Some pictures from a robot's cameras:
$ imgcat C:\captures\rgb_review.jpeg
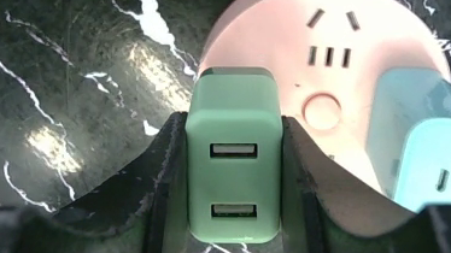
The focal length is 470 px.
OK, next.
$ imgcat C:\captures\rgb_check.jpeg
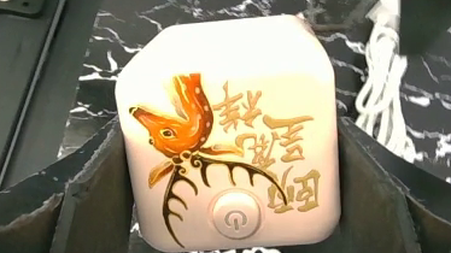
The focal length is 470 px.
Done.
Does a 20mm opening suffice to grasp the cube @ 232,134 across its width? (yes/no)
No.

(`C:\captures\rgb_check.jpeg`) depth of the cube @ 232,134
Approximately 118mm.

